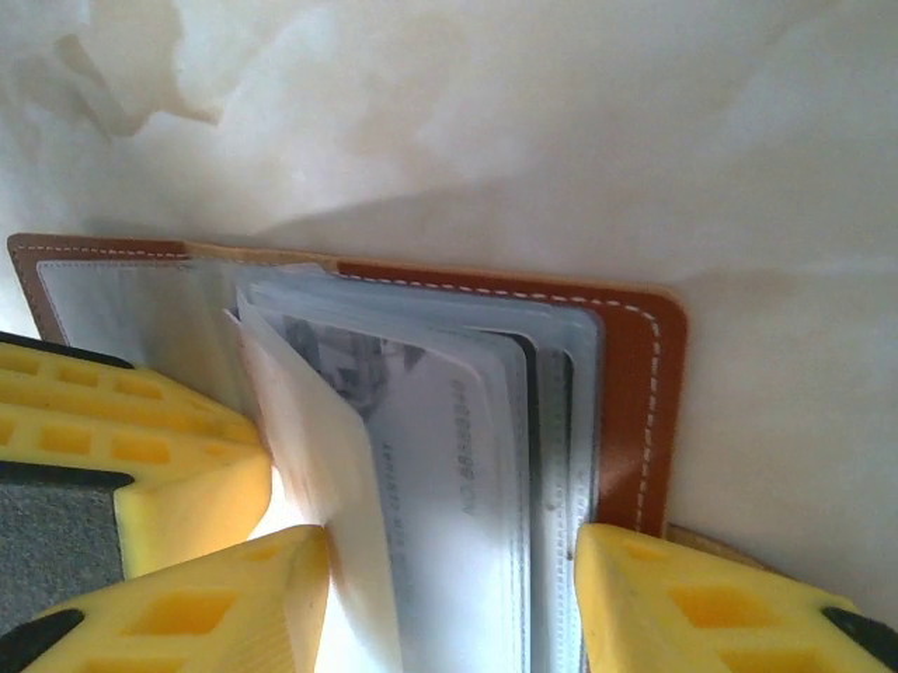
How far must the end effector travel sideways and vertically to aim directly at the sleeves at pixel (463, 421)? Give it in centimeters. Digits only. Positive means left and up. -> [-0.2, 2.5]
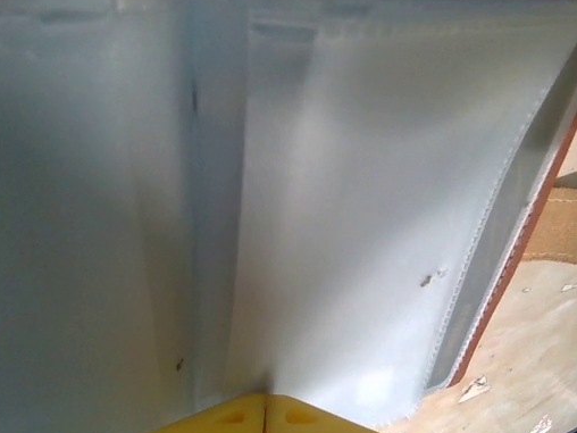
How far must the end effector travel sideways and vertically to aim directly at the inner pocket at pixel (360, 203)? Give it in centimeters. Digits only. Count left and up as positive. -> [-1.6, 4.6]
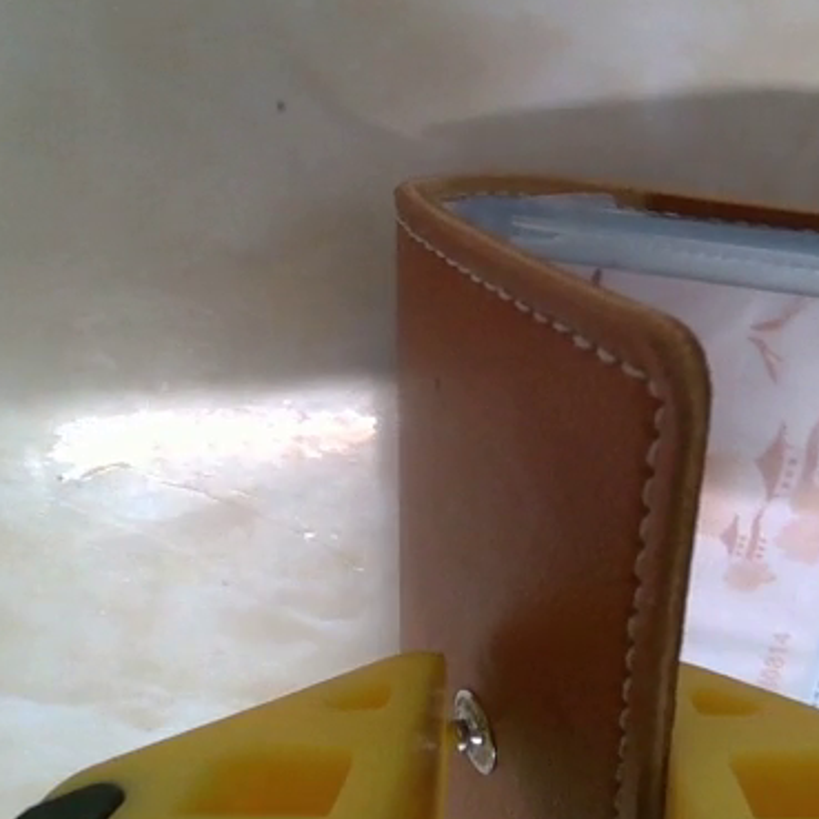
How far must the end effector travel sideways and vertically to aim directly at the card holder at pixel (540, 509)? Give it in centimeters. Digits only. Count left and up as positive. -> [0.0, 2.7]
